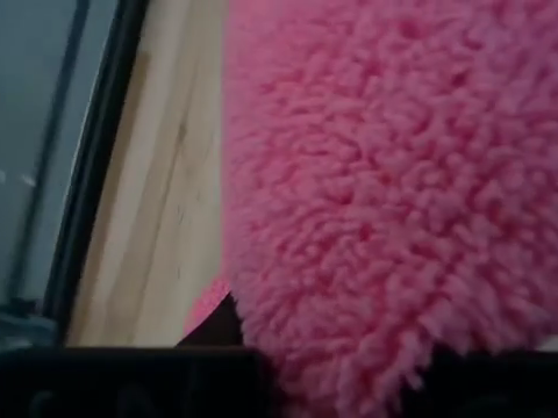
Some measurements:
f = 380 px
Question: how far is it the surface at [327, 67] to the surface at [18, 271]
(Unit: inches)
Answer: 13.0 inches

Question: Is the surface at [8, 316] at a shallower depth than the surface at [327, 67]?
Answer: no

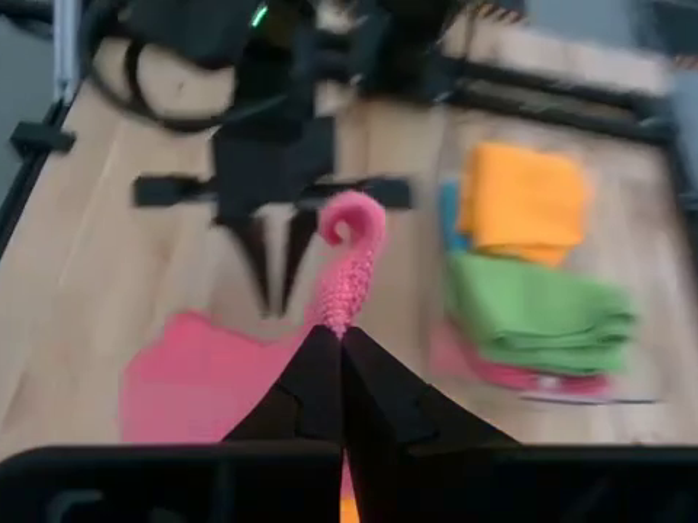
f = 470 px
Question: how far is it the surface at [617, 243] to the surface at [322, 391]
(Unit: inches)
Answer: 23.2 inches

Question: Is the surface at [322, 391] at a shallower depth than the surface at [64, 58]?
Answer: yes

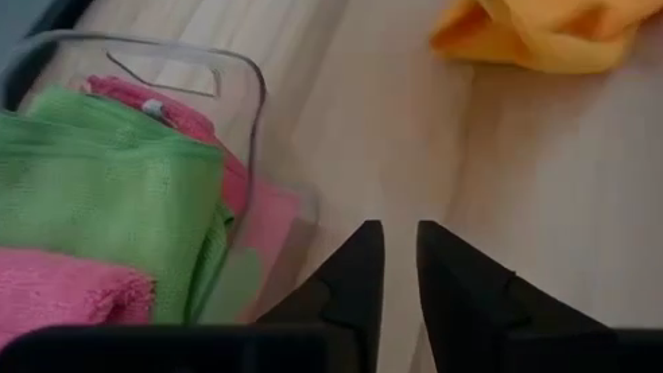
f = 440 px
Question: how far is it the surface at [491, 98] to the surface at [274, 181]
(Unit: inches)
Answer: 5.7 inches

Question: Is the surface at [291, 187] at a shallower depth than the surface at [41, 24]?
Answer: yes

